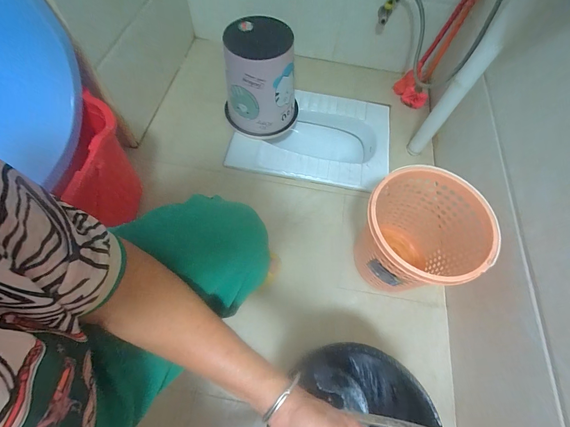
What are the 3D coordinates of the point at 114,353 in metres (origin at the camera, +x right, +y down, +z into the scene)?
(-0.195, 0.161, 0.332)

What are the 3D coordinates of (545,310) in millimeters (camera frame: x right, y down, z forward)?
(445, 166, 495)

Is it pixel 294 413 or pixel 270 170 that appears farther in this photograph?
pixel 270 170

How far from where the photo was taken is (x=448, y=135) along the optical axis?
953 mm

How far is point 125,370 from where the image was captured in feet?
1.13

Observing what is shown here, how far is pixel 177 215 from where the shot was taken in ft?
1.15

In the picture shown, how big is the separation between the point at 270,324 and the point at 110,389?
421 mm

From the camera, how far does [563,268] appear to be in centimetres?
49.5

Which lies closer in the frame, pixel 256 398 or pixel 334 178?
pixel 256 398

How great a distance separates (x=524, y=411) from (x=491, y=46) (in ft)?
2.59

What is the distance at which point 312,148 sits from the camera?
122.2 centimetres

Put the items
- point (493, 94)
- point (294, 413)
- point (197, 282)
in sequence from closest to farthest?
1. point (294, 413)
2. point (197, 282)
3. point (493, 94)

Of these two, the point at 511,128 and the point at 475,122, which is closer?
the point at 511,128

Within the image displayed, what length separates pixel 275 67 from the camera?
83.1 cm

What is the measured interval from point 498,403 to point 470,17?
1087mm

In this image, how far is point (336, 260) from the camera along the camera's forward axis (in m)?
0.80

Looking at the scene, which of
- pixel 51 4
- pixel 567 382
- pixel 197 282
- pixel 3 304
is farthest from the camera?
pixel 51 4

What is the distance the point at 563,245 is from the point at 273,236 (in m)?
0.63

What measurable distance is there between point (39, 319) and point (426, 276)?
1.839 ft

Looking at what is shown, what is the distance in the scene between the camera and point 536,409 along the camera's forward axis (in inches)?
19.67

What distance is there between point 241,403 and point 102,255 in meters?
0.57

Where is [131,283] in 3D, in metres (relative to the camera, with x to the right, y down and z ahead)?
(-0.148, 0.068, 0.281)

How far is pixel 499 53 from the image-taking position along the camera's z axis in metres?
0.70
